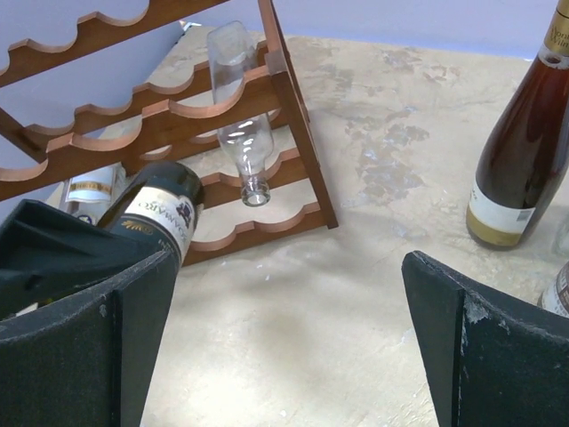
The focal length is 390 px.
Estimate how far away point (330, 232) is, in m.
0.527
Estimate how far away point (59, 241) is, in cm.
21.8
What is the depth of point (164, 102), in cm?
33.3
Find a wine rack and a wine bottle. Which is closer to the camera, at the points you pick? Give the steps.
Wine rack: at (69, 155), depth ≈ 34.8 cm
Wine bottle: at (153, 213), depth ≈ 30.5 cm
Compare the depths: 30.5 < 34.8
Closer: wine bottle
